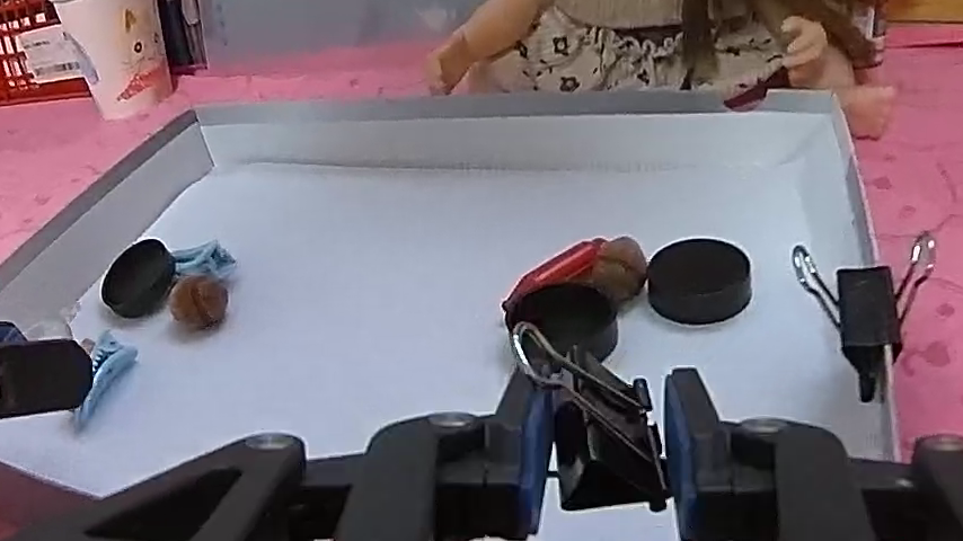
Wedging a spacer between the black binder clip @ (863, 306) and the black cap @ (700, 280), should it be placed just left or right of the black cap @ (700, 280) in the image? Return JSON. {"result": "right"}
If the arm on the image's left takes whichever of the two is further left, which does it take, the black cap @ (700, 280) or the black binder clip? Return JSON. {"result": "the black cap"}
